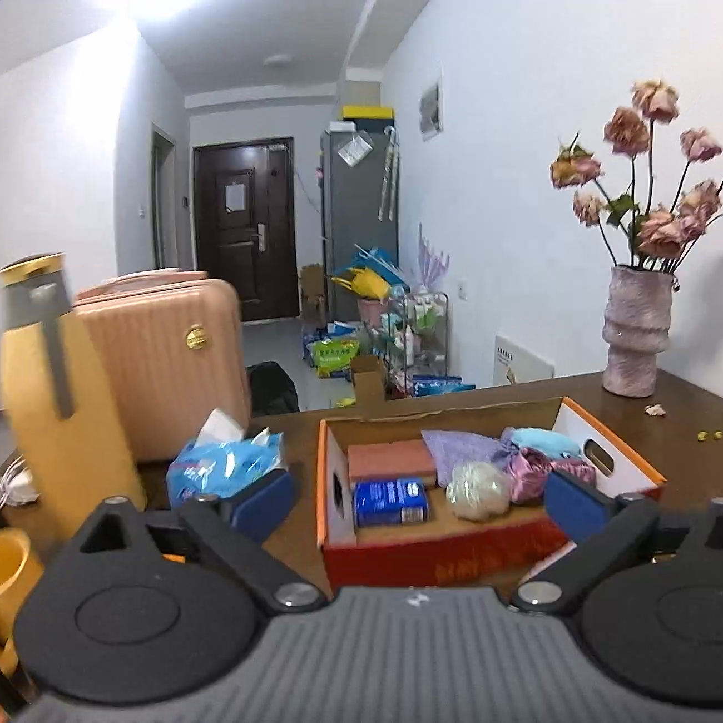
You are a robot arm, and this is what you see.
closer to camera (the purple vase vs the small blue tissue pack) ... The small blue tissue pack
depth reading for the orange-rimmed cardboard box ... 30.9 cm
the small blue tissue pack max extent ... 7.5 cm
the beige suitcase depth value ... 43.7 cm
